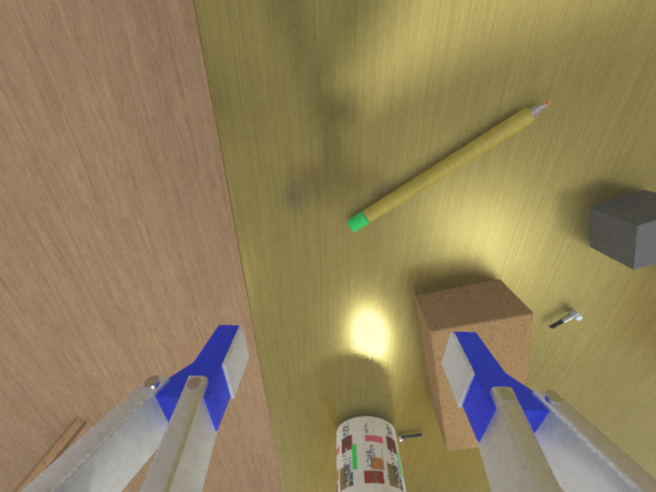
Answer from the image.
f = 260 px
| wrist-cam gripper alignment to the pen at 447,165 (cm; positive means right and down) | (7.0, -6.1) |
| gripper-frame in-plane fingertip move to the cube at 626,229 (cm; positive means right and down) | (19.0, -2.4) |
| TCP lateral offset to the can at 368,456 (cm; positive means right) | 3.3 |
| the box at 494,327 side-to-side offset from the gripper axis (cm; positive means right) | 11.5 |
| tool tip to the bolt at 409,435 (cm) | 30.6 |
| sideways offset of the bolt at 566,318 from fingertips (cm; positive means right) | 20.6 |
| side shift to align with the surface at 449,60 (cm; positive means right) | 6.3 |
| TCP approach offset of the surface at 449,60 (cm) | 11.4 |
